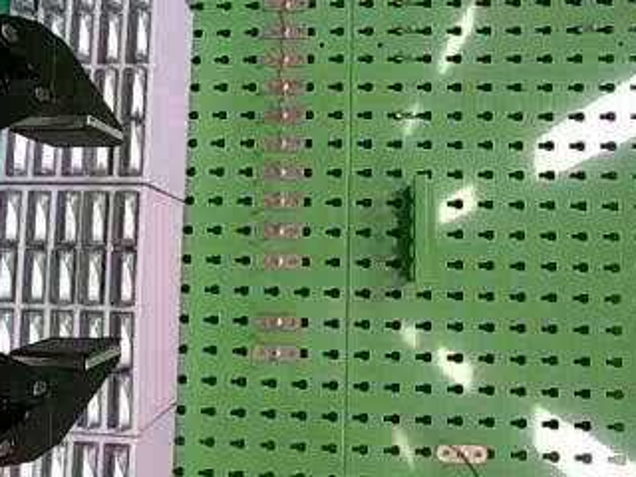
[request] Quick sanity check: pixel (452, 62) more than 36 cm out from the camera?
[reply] yes
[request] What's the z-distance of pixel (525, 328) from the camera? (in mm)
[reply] Its depth is about 691 mm.
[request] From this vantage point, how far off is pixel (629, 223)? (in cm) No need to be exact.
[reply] 69 cm or so.
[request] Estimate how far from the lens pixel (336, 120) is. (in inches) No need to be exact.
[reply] I'd estimate 29 in.
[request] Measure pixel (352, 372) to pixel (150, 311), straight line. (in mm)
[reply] Around 327 mm, point to point.
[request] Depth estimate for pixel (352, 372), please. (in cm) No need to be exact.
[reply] The depth is 69 cm.
